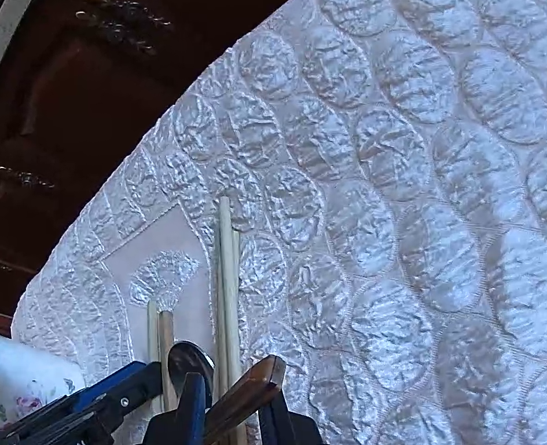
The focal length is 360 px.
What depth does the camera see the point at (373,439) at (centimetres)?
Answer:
11.0 centimetres
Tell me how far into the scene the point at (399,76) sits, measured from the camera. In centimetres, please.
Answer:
14.1 centimetres
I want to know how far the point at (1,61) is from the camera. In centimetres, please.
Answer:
44.6 centimetres
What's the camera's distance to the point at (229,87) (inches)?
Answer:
7.3 inches
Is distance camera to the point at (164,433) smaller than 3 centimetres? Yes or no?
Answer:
no
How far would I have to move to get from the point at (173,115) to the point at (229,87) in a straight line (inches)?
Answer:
1.8 inches
